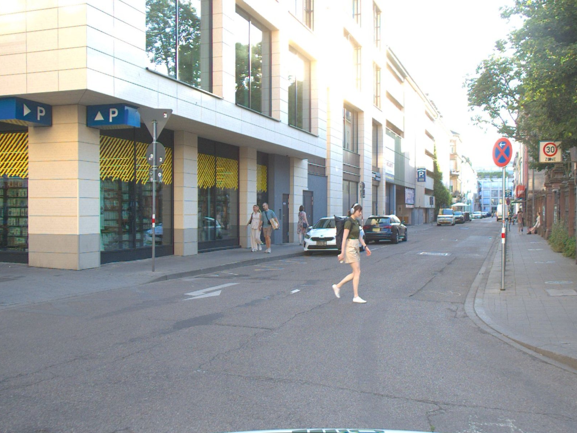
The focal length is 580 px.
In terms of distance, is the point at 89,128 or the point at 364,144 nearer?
the point at 89,128

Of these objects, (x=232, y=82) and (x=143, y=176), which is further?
(x=232, y=82)

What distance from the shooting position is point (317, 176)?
31619 mm

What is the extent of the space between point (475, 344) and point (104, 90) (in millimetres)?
9276

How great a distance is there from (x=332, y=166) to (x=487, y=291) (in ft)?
71.4

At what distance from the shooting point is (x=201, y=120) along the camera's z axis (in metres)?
16.7

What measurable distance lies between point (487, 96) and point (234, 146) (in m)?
23.8

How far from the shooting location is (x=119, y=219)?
35.7 meters

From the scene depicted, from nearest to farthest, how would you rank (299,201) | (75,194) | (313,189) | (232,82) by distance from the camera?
(75,194)
(232,82)
(299,201)
(313,189)

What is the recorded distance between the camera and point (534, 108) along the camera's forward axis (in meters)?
15.5

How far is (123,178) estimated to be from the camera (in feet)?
53.1

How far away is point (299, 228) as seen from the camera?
27.8 m

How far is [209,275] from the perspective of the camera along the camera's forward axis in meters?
15.5

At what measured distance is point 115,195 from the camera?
35164 mm

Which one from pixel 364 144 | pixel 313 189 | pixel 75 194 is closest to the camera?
pixel 75 194

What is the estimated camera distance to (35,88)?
12.8 metres

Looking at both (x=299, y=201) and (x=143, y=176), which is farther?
(x=299, y=201)

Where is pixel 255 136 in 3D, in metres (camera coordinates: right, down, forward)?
(-1.15, -2.63, 20.26)

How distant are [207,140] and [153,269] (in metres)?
5.91

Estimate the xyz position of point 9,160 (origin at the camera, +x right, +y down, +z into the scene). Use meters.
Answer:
(-7.20, -1.38, 15.28)

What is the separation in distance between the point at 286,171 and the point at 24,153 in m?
13.9

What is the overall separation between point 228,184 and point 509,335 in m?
15.4

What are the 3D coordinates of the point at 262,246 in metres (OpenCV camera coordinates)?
(-0.99, 1.07, 22.06)
